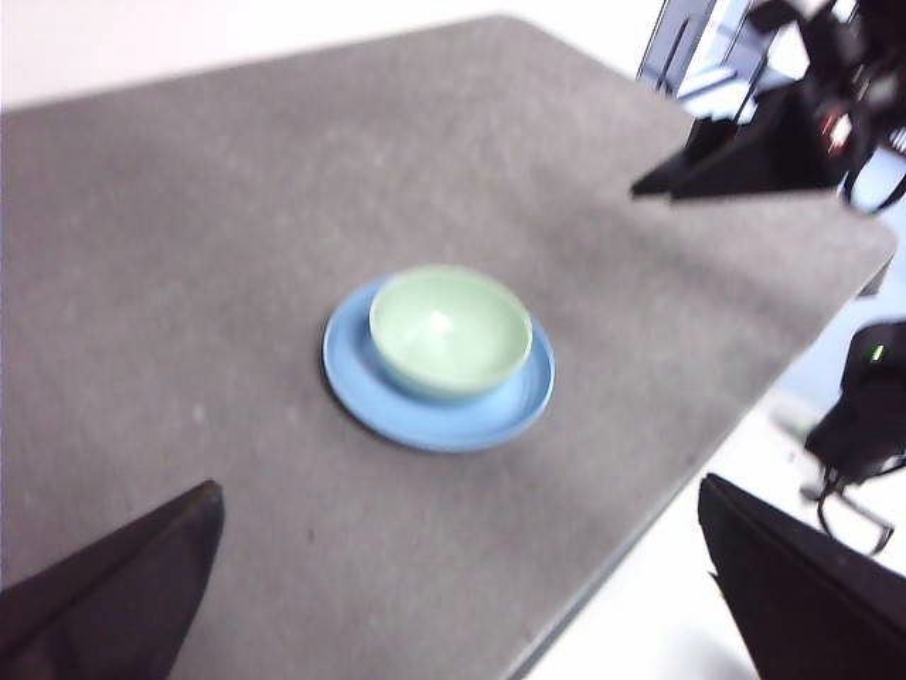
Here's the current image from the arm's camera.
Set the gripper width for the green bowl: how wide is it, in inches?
5.5 inches.
